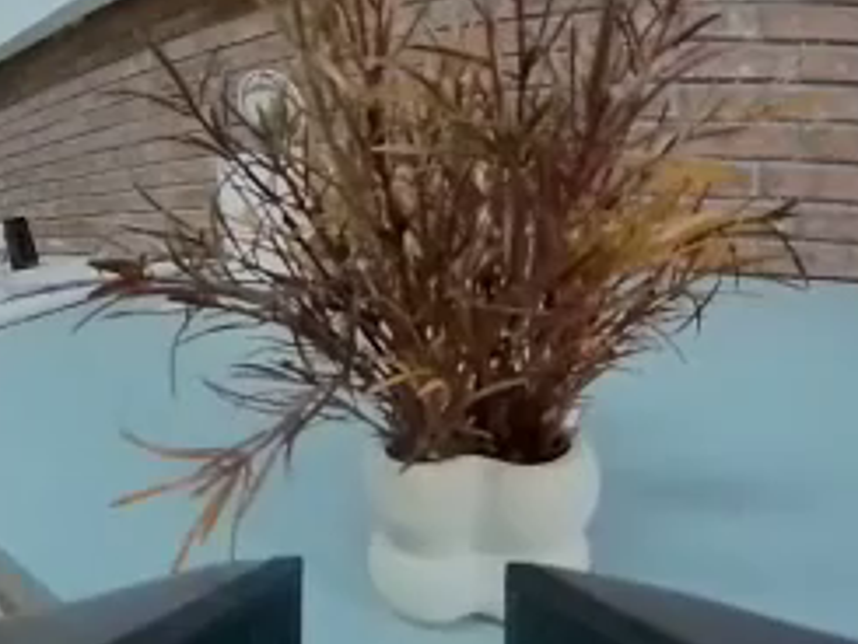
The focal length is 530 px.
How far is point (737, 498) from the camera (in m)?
0.245
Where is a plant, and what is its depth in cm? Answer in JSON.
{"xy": [450, 323], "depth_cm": 13.9}
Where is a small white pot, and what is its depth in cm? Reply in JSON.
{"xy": [450, 523], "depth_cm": 17.4}
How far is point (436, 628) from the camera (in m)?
0.191
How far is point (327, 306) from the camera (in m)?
0.143
